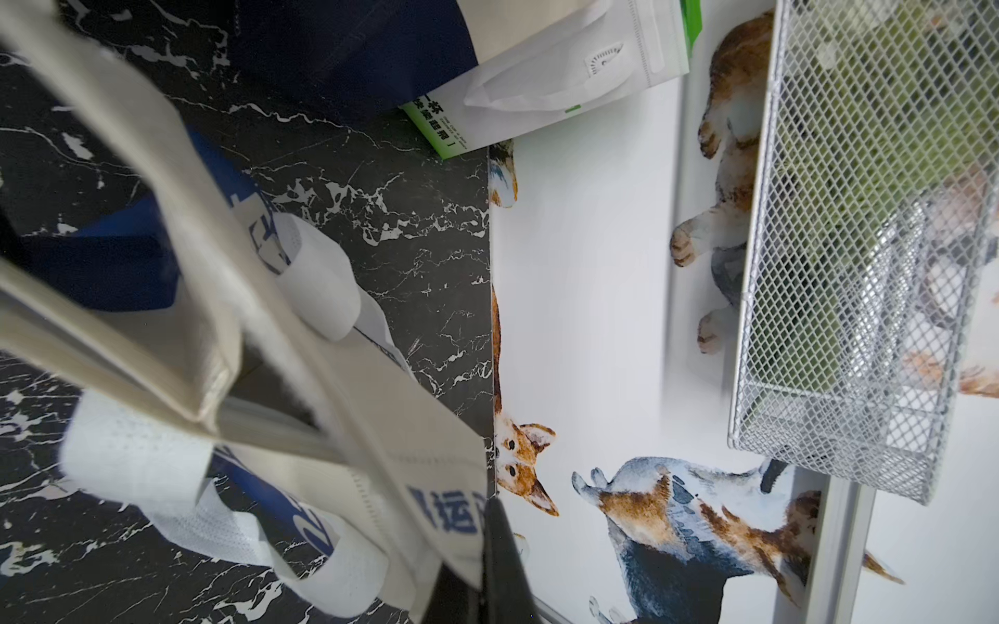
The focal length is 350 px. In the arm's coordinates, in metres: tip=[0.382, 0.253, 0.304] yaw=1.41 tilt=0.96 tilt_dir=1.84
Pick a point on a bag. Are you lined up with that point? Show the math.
Bag: at (615, 48)
Going straight down, the gripper lands at: (196, 356)
Gap right in the picture ≈ 0.207 m
Gap up in the picture ≈ 0.216 m
Picture right, in the arm's axes = (cos(yaw), sin(yaw)) = (cos(1.41), sin(1.41)) = (0.160, 0.987)
Picture up, in the arm's axes = (-sin(yaw), cos(yaw)) = (-0.987, 0.160)
Move = gap right · picture right + gap up · picture up = 0.207 · (0.160, 0.987) + 0.216 · (-0.987, 0.160) = (-0.180, 0.239) m
New position = tip + move = (0.382, 0.253) + (-0.180, 0.239) = (0.202, 0.492) m
Distance to move = √((-0.180)² + 0.239²) = 0.299 m
Lined up (within 0.02 m)? 0.299 ≥ 0.02, so no
